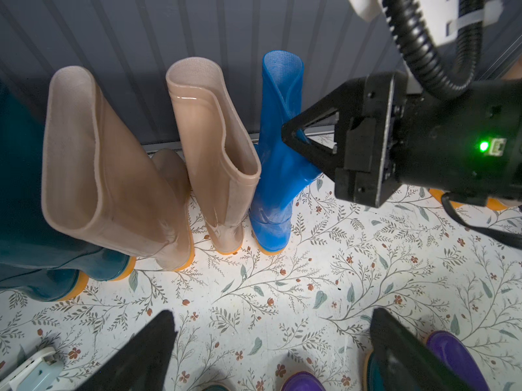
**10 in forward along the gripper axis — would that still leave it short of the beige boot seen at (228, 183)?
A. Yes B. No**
B.

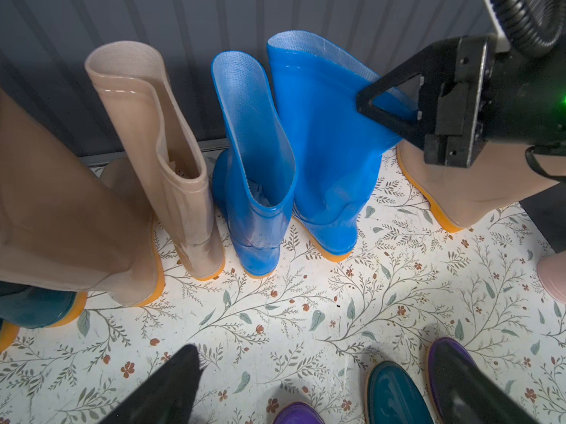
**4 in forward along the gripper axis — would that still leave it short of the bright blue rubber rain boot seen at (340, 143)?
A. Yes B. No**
A.

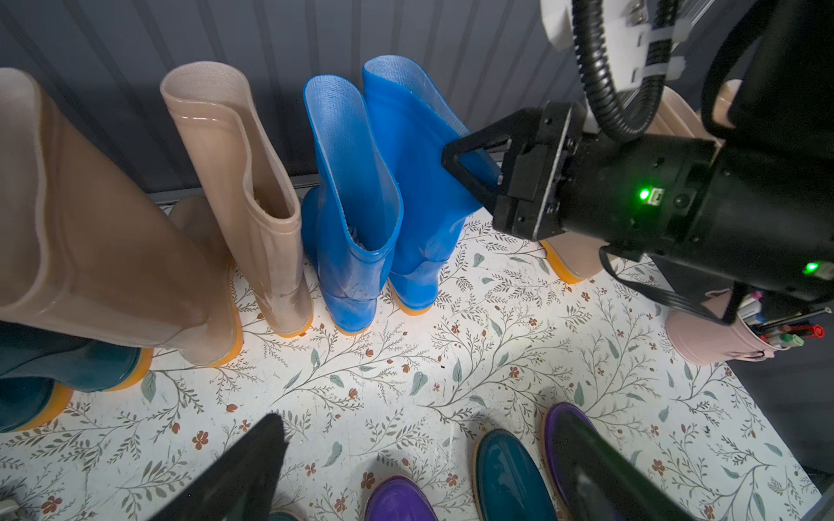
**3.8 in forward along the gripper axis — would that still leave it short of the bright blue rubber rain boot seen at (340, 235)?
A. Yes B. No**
A.

